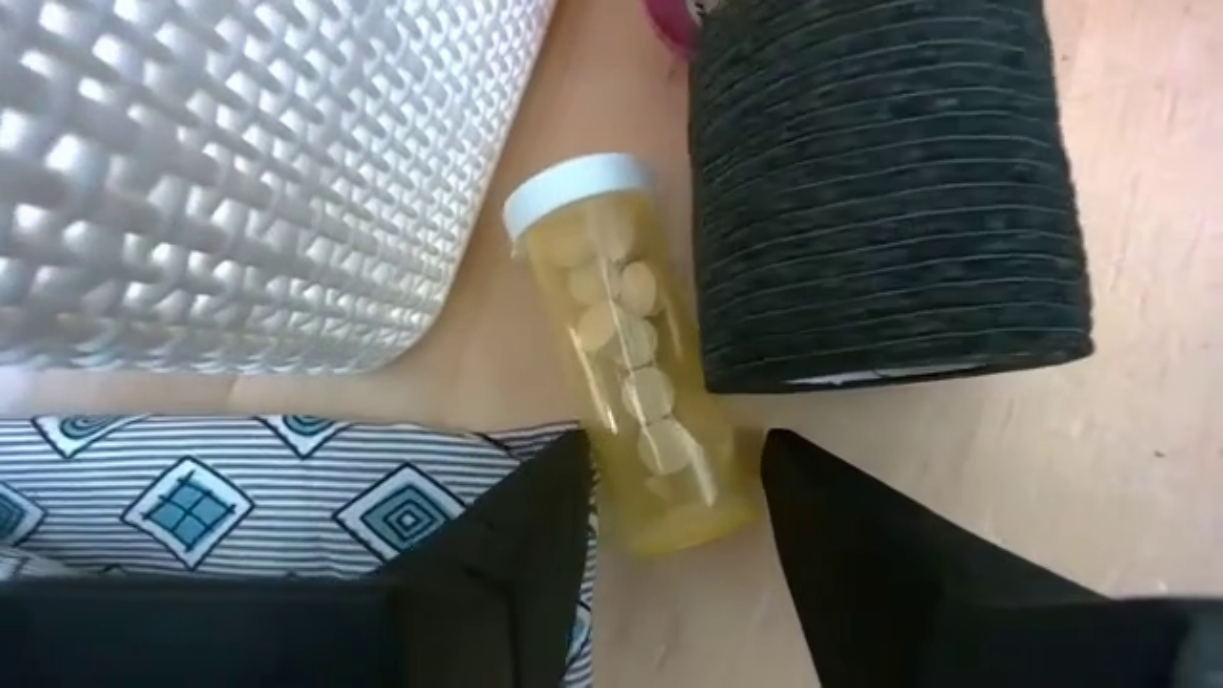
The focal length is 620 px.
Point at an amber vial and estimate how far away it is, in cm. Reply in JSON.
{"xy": [627, 354], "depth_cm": 10.6}
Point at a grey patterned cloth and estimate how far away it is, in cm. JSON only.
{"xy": [230, 486], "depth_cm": 11.9}
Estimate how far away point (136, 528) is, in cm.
12.0
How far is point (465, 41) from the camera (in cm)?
10.9
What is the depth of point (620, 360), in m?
0.11
